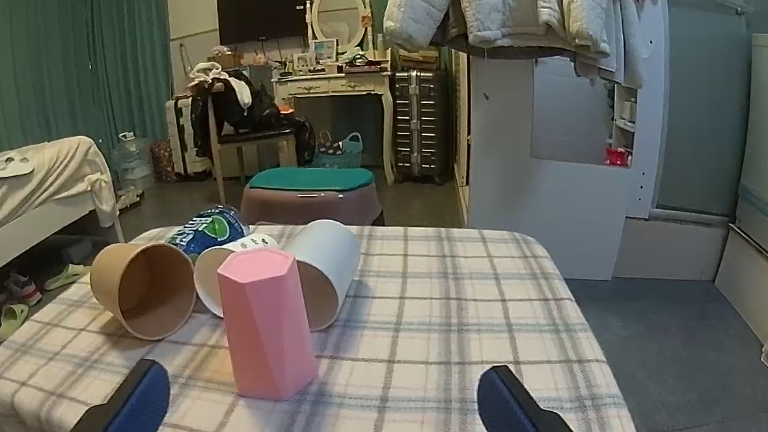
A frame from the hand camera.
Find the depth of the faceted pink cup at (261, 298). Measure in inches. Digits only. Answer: 9.7
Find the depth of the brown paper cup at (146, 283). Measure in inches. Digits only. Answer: 15.9
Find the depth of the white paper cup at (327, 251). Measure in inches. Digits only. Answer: 13.5
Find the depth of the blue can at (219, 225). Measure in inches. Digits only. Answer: 16.9
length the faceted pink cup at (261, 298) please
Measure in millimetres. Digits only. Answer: 107
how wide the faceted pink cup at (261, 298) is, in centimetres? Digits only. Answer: 5.5
